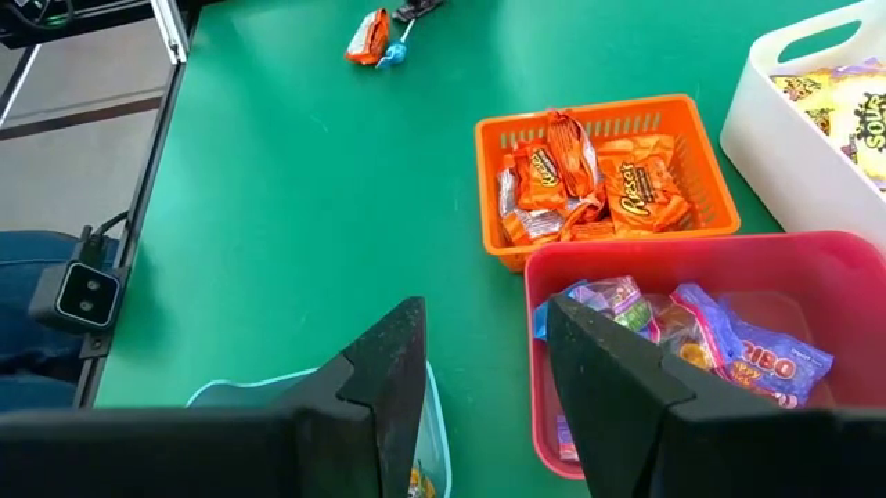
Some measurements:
Question: Would the gripper's fingertips need to travel more than 40 centimetres in a straight line to reach the white bin near column 820, row 195?
Answer: Nope.

Question: Which side is the orange bin near column 659, row 115 on compared to the white bin near column 820, row 195 in the image, right or left?
Answer: left

Question: From the camera's view, is the pale teal bin near column 223, row 393 to the right of my hand?
Answer: Nope.

Question: Judging by the image, which way, down or up, should the white bin near column 820, row 195 go to reach the pale teal bin near column 223, row 393?
Answer: down

